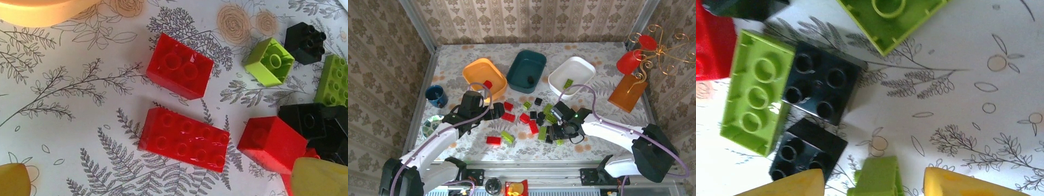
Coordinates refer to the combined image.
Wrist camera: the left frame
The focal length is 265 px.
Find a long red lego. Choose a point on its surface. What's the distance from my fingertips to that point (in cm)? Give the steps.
Where the fingertips would meet: at (159, 174), depth ≈ 9.4 cm
Long red lego: at (183, 139), depth ≈ 18.8 cm
Forward = object depth - fingertip depth = 18.8 - 9.4 = 9.4 cm
Right of the fingertips ≈ 1.9 cm
Down from the fingertips ≈ 1.0 cm
Total distance = sqrt(forward^2 + right^2 + down^2) = sqrt(9.4^2 + 1.9^2 + 1.0^2) = 9.6 cm
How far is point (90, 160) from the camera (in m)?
0.181
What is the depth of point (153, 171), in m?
0.196
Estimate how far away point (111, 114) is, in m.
0.193
